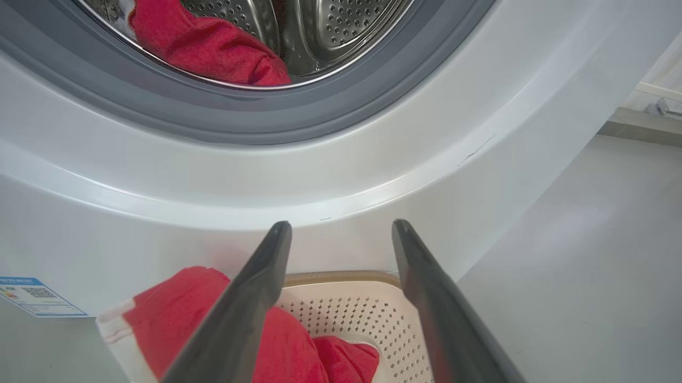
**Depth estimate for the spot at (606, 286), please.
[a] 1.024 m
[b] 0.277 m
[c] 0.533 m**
c

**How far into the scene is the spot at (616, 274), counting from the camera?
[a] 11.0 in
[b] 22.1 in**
b

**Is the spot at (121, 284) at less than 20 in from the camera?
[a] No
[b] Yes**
b

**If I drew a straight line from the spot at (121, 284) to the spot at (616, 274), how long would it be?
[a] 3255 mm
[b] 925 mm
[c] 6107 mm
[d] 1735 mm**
b

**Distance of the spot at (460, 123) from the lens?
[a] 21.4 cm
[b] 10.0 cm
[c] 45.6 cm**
a

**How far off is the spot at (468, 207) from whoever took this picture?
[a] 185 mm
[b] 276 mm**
b

